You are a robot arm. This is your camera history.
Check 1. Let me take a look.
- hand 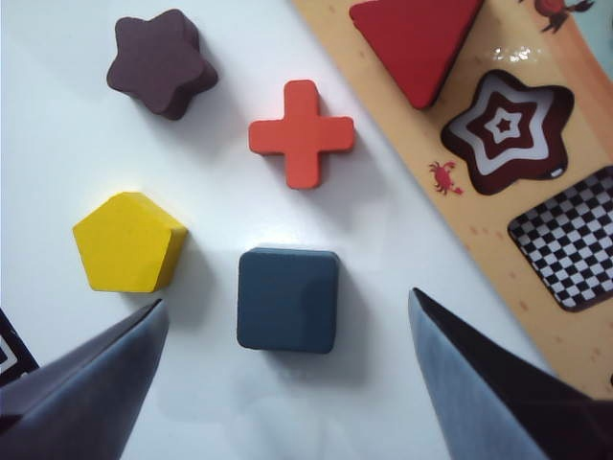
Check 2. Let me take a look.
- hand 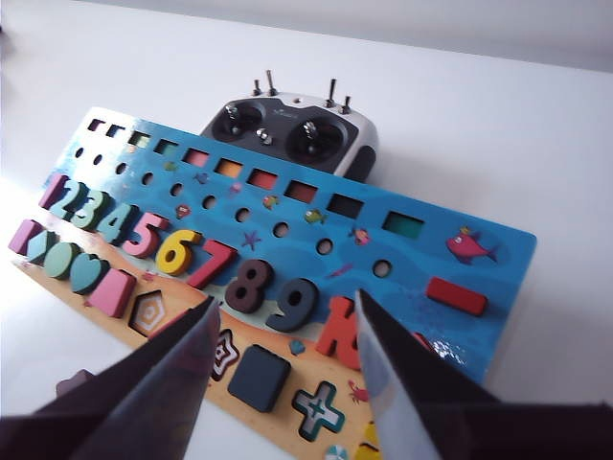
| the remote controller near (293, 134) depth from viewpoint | 0.375 m |
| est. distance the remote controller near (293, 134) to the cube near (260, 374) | 0.201 m |
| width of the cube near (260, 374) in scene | 0.034 m |
